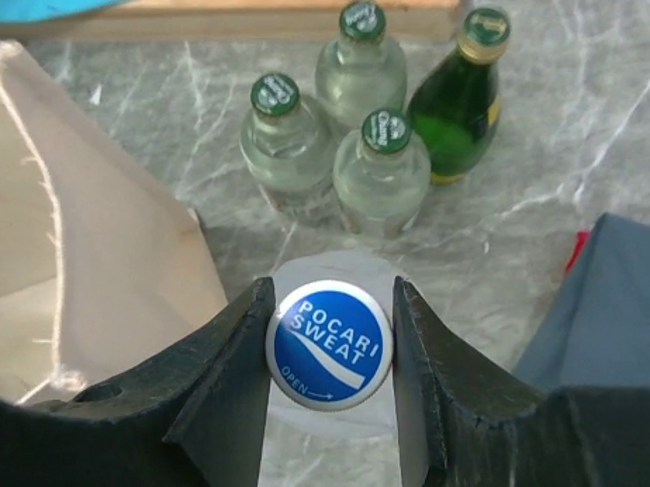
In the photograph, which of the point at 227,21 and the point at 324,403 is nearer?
the point at 324,403

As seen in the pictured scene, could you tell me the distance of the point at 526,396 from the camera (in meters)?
0.073

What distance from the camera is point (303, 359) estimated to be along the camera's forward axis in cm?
12.8

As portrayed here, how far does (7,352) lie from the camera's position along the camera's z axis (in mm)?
455

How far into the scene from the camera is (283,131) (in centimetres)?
32.3

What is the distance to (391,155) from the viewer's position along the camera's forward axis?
0.981ft

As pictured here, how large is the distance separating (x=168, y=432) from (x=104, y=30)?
50.7 centimetres

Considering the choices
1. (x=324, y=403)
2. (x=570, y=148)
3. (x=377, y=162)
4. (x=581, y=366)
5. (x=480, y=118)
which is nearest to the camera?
(x=324, y=403)

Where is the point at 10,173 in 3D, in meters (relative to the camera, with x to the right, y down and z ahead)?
(-0.174, -0.039, 0.312)

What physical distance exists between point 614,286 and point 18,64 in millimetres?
389

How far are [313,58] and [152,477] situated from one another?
1.552 ft

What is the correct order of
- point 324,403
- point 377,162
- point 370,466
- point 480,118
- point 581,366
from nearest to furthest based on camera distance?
point 324,403
point 377,162
point 480,118
point 581,366
point 370,466

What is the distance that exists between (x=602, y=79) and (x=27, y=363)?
21.37 inches

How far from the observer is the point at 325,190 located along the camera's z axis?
0.398 m

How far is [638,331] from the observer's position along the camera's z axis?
38.4 centimetres

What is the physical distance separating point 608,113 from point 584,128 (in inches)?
1.07

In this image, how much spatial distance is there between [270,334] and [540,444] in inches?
3.83

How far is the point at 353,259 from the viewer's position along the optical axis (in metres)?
0.456

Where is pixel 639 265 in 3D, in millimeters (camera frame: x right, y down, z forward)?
(231, 16, 394)

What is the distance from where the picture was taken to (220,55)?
501 millimetres

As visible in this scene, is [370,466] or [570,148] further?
[570,148]

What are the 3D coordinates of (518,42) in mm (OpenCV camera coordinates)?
(176, -183, 488)
